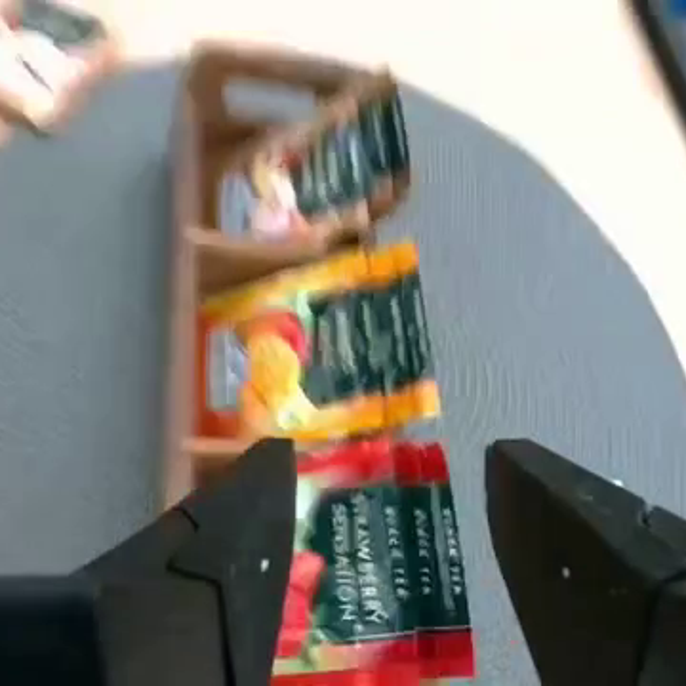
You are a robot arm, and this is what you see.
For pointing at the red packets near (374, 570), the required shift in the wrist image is down.
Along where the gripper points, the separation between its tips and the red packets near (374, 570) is 43 millimetres.
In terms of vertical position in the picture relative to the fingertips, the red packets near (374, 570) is further down.
